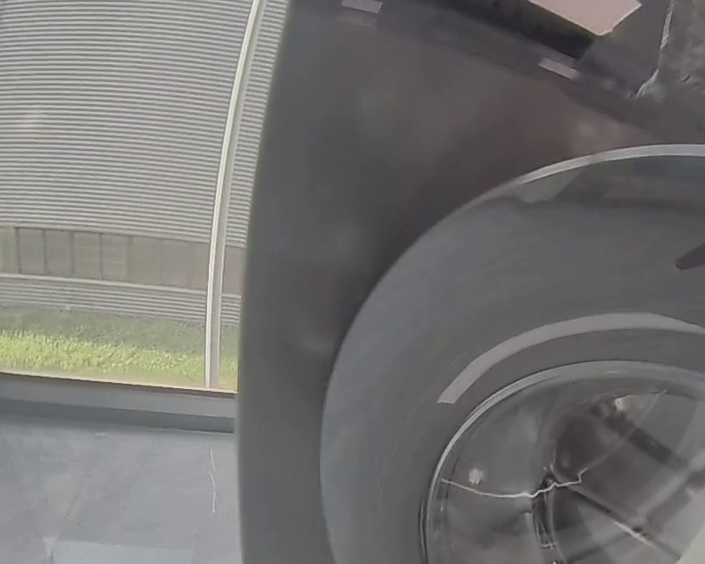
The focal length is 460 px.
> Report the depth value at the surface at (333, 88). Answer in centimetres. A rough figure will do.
27 centimetres
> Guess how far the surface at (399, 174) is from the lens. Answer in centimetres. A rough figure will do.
28 centimetres
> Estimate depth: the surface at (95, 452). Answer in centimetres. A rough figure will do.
90 centimetres
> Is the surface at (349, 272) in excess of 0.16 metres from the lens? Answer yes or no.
yes
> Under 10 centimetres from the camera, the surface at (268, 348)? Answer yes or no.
no
